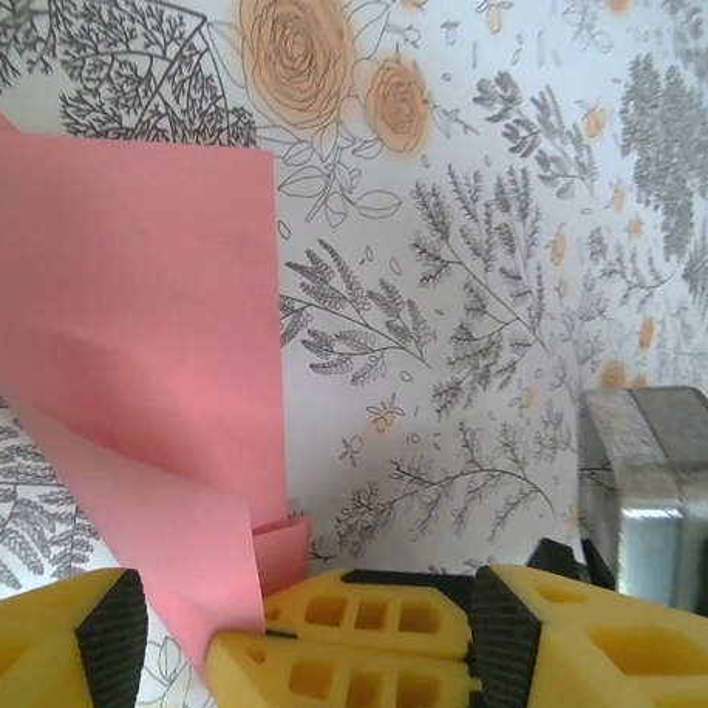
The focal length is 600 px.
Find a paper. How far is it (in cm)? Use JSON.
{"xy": [53, 248], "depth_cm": 11.9}
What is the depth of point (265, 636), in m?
0.15
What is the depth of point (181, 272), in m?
0.14
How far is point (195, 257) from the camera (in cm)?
14.0
